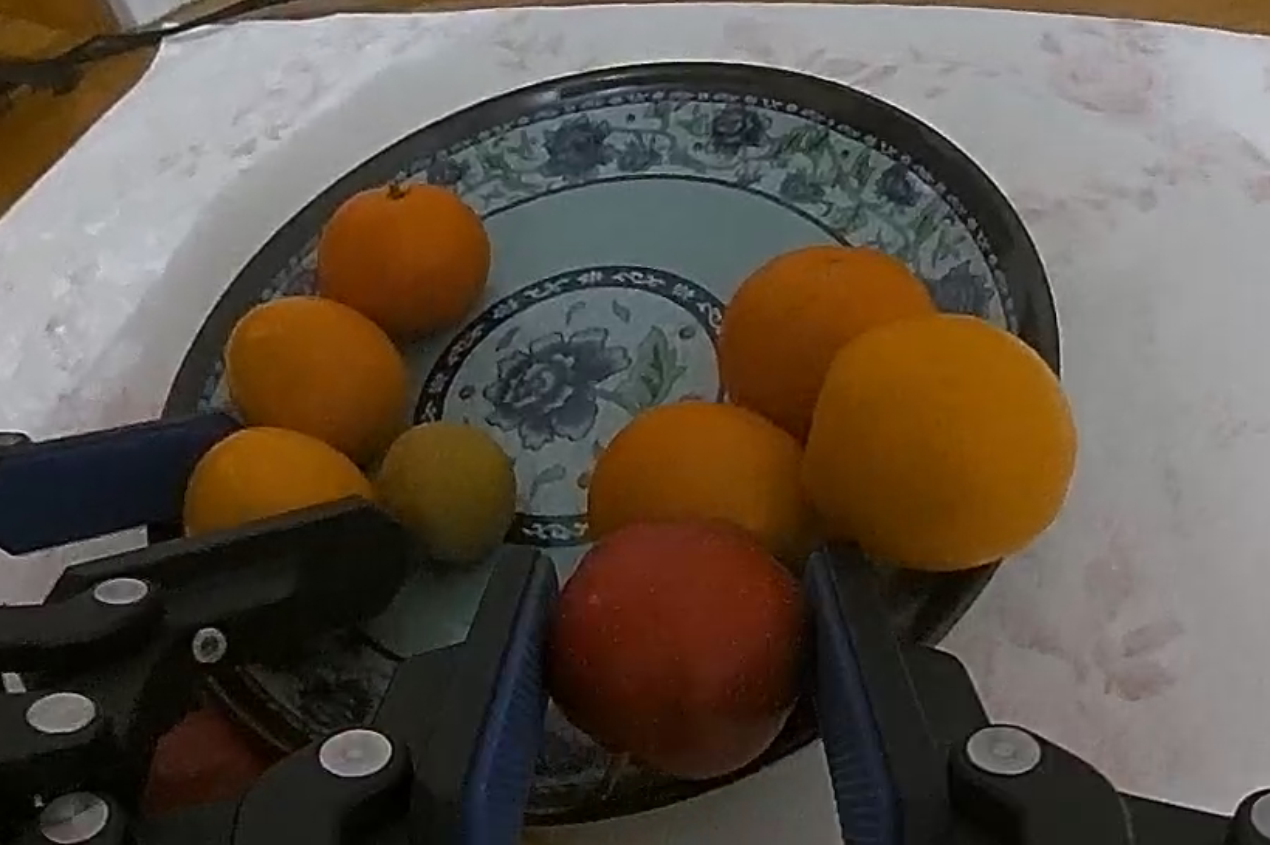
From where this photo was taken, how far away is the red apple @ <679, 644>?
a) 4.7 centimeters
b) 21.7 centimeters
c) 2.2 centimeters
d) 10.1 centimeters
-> d)
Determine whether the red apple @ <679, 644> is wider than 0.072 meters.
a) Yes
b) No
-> b)
